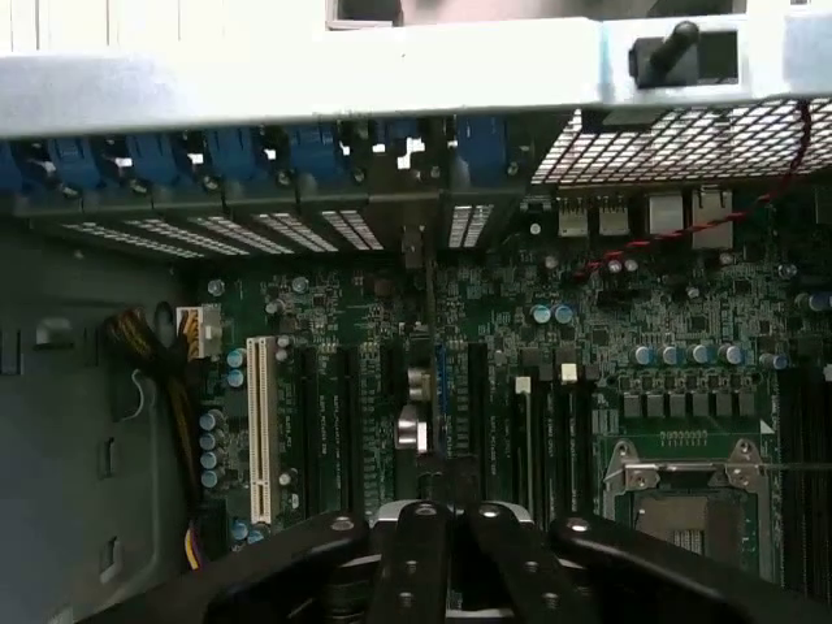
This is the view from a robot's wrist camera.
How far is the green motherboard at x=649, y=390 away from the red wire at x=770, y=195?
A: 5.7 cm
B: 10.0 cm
B
